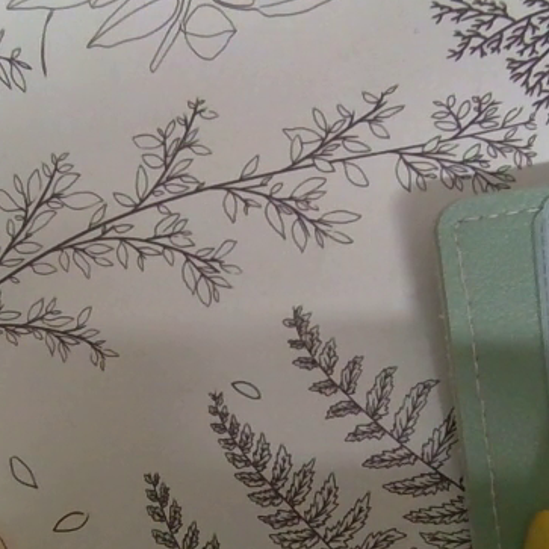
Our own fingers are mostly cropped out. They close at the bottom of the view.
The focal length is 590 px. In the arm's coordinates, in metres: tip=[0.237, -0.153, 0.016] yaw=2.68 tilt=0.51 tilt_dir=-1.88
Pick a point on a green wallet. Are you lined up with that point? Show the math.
Green wallet: pixel (495, 253)
Spot straight below the gripper: (264, 528)
Error right in the image: about 0.038 m
Error up in the image: about 0.045 m
Image right, in the arm's axes = (cos(yaw), sin(yaw)) = (cos(2.68), sin(2.68)) = (-0.895, 0.445)
Image up, in the arm's axes = (-sin(yaw), cos(yaw)) = (-0.445, -0.895)
Move = error right * image right + error up * image up = 0.038 * (-0.895, 0.445) + 0.045 * (-0.445, -0.895) = (-0.054, -0.023) m
Goal = tip + move = (0.237, -0.153) + (-0.054, -0.023) = (0.183, -0.176) m
Distance to move = sqrt((-0.054)^2 + (-0.023)^2) = 0.059 m
Lined up (within 0.02 m)? 0.059 >= 0.02, so no
